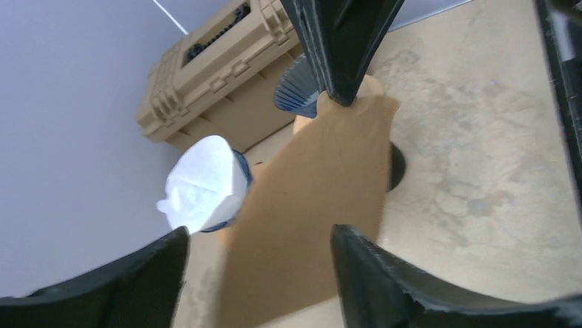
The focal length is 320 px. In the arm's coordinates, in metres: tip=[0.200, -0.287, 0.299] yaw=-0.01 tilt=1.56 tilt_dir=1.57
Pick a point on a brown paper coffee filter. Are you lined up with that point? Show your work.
Brown paper coffee filter: at (317, 189)
Where the gripper would land, going straight down: (265, 231)
Gap right in the picture ≈ 0.026 m
Gap up in the picture ≈ 0.018 m
Picture right, in the arm's axes = (cos(yaw), sin(yaw)) = (cos(-0.01), sin(-0.01)) = (1.000, -0.010)
Picture up, in the arm's axes = (-sin(yaw), cos(yaw)) = (0.010, 1.000)
Move = gap right * picture right + gap up * picture up = 0.026 * (1.000, -0.010) + 0.018 * (0.010, 1.000) = (0.026, 0.018) m
Goal = tip + move = (0.200, -0.287) + (0.026, 0.018) = (0.226, -0.269) m
Distance to move = sqrt(0.026^2 + 0.018^2) = 0.032 m
Lined up (within 0.02 m)? 0.032 >= 0.02, so no
